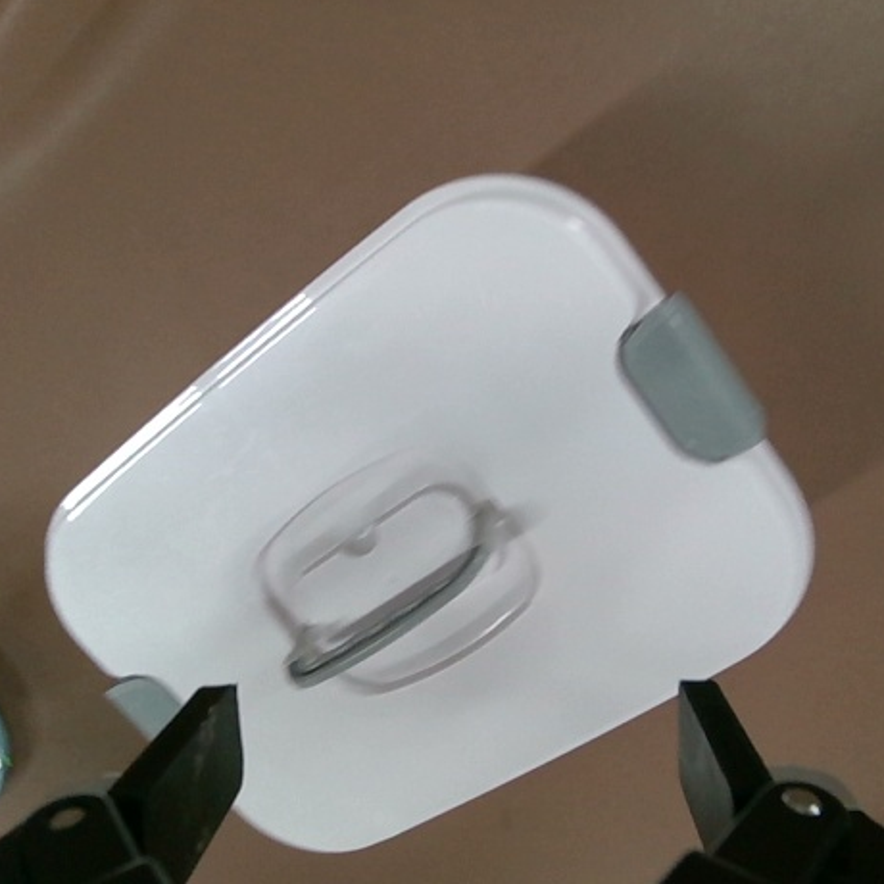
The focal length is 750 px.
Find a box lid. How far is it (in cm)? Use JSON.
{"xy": [429, 404], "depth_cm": 30.4}
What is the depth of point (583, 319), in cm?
28.3
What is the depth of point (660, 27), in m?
0.39
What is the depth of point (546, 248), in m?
0.28
